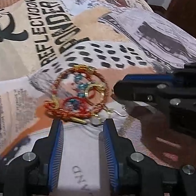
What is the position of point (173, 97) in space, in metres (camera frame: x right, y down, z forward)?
(0.052, 0.001, 0.110)

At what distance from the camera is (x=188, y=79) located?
13.9cm

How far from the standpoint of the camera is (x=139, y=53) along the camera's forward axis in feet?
0.75

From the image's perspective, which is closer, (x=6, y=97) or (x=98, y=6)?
(x=6, y=97)

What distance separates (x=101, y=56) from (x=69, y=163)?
0.13 m

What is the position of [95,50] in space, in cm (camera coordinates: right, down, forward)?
(-0.3, -5.5, 19.8)

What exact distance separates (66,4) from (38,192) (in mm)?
342

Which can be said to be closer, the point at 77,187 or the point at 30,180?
the point at 30,180

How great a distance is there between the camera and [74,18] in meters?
0.28

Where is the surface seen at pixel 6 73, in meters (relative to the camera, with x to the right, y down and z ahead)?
(-0.116, -0.030, 0.196)

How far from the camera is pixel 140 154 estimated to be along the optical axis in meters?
0.08

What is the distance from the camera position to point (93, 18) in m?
0.25

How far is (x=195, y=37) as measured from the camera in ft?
5.63

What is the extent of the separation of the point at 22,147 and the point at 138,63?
16.4cm

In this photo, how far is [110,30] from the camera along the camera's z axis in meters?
0.23

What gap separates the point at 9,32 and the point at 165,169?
0.848ft

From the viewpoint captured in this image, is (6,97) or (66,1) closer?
(6,97)

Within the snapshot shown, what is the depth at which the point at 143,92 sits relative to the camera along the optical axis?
0.14m

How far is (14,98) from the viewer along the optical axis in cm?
18.0

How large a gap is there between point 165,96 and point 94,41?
128 mm

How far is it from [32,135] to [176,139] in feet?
0.41

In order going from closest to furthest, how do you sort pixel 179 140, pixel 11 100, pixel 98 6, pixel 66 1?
1. pixel 179 140
2. pixel 11 100
3. pixel 98 6
4. pixel 66 1

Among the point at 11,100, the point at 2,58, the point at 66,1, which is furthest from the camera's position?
the point at 66,1
